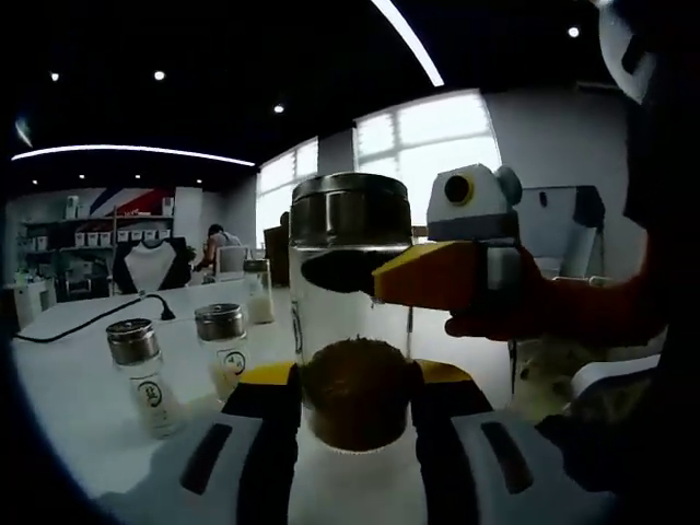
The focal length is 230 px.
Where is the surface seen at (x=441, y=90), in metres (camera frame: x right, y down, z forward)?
(0.944, -1.943, 1.940)

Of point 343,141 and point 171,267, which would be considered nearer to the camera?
point 171,267

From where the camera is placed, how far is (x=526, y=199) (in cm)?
156.0

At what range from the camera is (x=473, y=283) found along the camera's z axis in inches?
3.21

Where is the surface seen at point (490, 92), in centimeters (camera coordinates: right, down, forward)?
(142.5, -182.1, 165.2)

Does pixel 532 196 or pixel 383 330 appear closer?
pixel 383 330

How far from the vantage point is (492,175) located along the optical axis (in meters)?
0.145

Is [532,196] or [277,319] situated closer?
[277,319]

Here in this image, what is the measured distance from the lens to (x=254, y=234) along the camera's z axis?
159.66 inches

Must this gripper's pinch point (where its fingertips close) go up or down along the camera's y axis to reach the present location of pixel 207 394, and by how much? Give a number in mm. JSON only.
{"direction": "down", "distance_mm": 79}

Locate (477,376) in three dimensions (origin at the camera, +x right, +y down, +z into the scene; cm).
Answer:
(12.0, 11.5, 18.7)

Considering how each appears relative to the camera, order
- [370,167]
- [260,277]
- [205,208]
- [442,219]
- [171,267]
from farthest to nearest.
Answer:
1. [205,208]
2. [370,167]
3. [171,267]
4. [260,277]
5. [442,219]

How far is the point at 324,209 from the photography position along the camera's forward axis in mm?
83

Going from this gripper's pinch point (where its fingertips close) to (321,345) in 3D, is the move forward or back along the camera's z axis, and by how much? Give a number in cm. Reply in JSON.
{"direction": "back", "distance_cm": 3.8}

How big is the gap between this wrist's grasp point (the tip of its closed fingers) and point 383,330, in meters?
0.046

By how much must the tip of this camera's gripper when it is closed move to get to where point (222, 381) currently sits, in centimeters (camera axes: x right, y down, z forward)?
(-10.9, 4.8, 2.3)

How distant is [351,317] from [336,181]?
2.02 inches

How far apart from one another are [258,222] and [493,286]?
176.07 inches

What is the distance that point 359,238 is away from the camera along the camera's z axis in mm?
82

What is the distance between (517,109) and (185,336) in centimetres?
284.4

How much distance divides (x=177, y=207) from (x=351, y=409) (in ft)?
17.736

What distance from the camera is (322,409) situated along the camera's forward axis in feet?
0.275

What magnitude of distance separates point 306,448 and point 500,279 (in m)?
0.156

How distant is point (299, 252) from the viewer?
0.089 meters

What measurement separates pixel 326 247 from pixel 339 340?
0.036 meters

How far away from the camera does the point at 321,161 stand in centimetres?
303.0

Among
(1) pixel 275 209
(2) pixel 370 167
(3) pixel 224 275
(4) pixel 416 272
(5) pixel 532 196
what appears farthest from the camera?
(1) pixel 275 209
